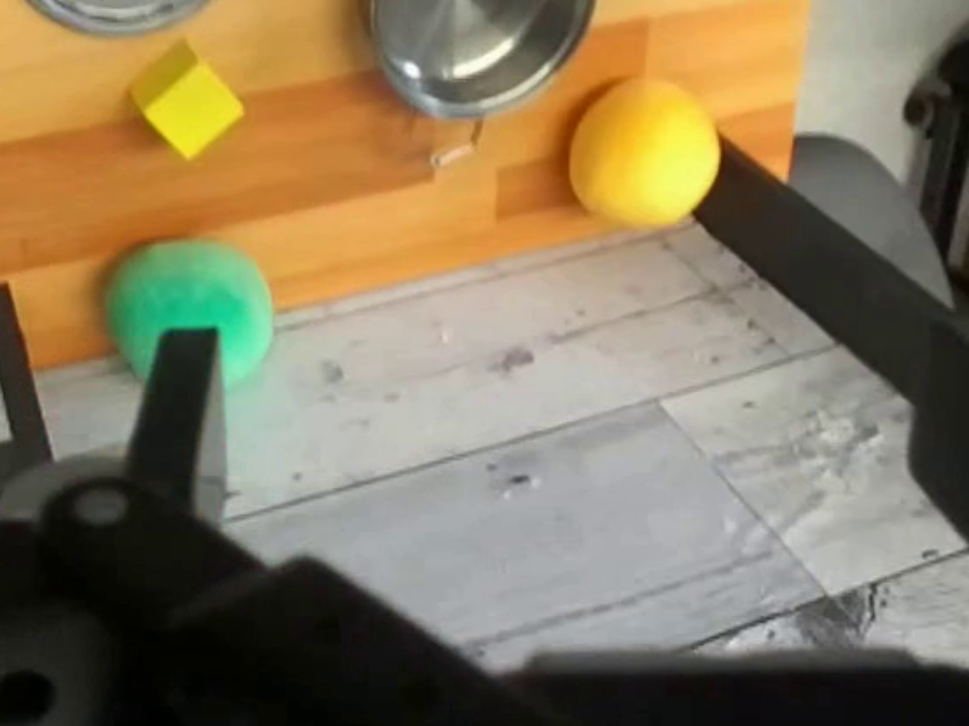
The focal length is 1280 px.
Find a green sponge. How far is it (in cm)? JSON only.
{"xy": [186, 284], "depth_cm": 52.5}
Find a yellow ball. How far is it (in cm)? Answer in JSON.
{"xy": [644, 139], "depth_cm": 57.7}
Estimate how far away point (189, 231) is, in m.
0.55
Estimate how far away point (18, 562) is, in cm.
11.2
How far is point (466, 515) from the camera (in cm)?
47.5
